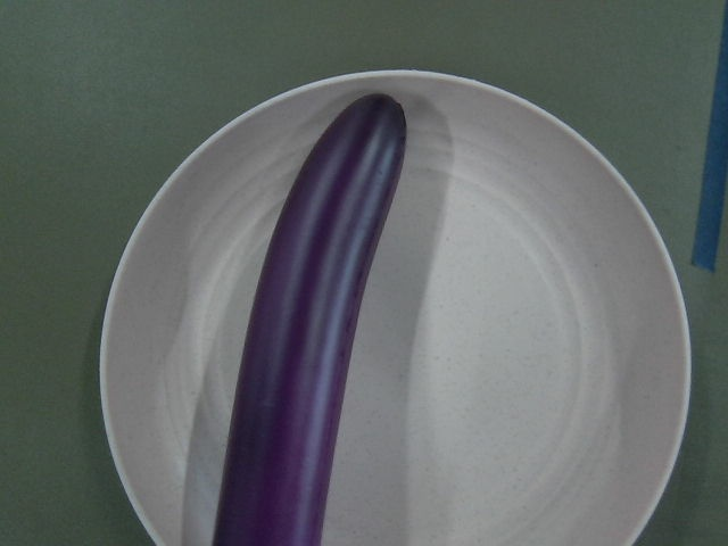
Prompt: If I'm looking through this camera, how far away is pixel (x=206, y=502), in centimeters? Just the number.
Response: 21.6

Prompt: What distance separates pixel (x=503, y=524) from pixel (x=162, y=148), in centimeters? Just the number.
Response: 22.5

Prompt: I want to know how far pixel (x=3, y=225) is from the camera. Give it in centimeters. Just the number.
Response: 25.1

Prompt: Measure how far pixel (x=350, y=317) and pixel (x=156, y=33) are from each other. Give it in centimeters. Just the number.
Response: 17.6

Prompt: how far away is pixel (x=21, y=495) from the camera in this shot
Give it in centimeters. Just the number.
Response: 23.5

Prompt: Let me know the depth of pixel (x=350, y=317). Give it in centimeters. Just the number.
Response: 20.0

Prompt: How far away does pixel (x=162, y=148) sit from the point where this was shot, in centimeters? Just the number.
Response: 25.1

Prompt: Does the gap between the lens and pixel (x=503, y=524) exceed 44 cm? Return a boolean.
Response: False

